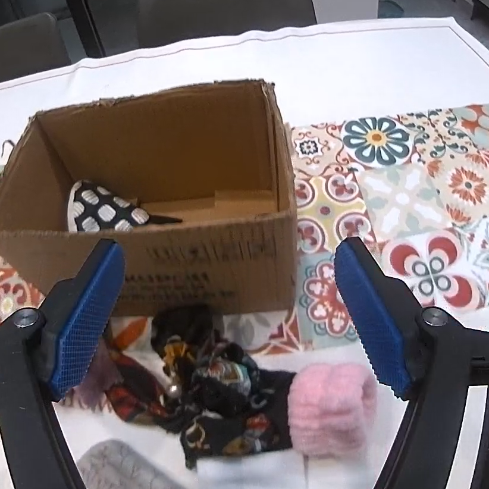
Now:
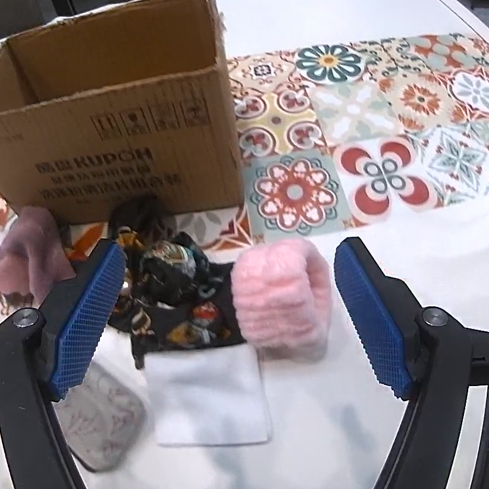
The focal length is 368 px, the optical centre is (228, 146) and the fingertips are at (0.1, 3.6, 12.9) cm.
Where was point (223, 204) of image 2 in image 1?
[273, 308]
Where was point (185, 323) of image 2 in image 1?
[239, 437]
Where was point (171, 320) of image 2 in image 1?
[226, 435]
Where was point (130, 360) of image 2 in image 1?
[182, 460]
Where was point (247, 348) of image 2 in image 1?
[295, 452]
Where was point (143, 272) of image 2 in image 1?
[195, 383]
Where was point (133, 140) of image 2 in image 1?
[191, 267]
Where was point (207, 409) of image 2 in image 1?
out of view
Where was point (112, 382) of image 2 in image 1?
[165, 482]
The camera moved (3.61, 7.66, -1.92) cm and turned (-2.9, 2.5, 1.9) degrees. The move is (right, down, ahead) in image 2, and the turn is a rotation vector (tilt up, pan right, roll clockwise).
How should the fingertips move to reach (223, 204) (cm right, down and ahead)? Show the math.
Match in image 1: (273, 308)
Lens distortion: too large to triangulate
Depth by eye ≈ 33.5 cm
Right of the camera = (x - centre x) · depth / focal length = (223 - 228) · 33.5 / 368 = -0.5 cm
Down from the camera = (y - centre y) · depth / focal length = (204 - 146) · 33.5 / 368 = 5.3 cm
Offset = (right, down, depth) - fingertips = (-0.5, 5.3, 33.5) - (0.1, 3.6, 12.9) = (-0.6, 1.7, 20.6) cm
Is that point where the fingertips would close? no
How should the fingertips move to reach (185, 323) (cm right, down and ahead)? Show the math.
Match in image 1: (239, 437)
Lens distortion: too large to triangulate
Depth by eye ≈ 23.4 cm
Right of the camera ≈ -3.0 cm
Down from the camera ≈ 12.4 cm
Offset = (right, down, depth) - fingertips = (-3.0, 12.4, 23.4) - (0.1, 3.6, 12.9) = (-3.1, 8.8, 10.5) cm
Is that point where the fingertips would close? no
